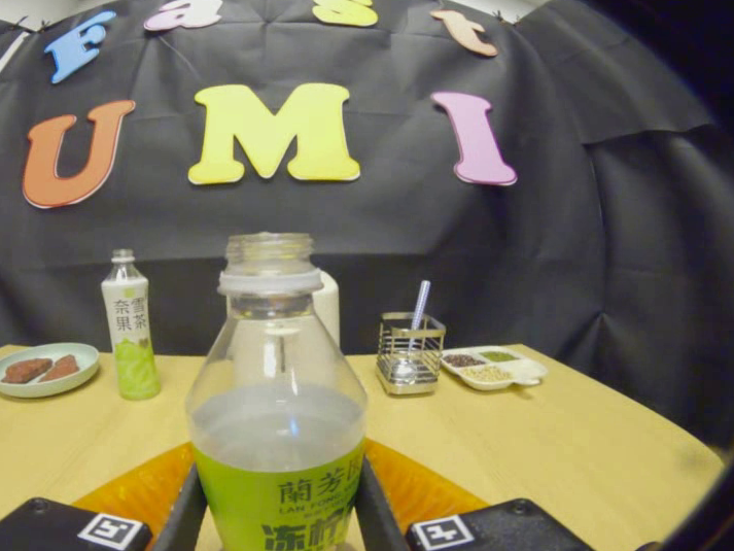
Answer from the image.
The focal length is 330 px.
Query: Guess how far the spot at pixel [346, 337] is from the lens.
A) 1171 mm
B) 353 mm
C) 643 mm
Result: C
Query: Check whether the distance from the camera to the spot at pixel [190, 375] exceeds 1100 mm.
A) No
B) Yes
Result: A
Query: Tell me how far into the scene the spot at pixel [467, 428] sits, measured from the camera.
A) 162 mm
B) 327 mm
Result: B
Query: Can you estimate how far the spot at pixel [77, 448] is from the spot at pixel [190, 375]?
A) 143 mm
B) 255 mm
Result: B
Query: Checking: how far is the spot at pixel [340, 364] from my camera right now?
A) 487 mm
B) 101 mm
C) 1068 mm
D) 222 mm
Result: B
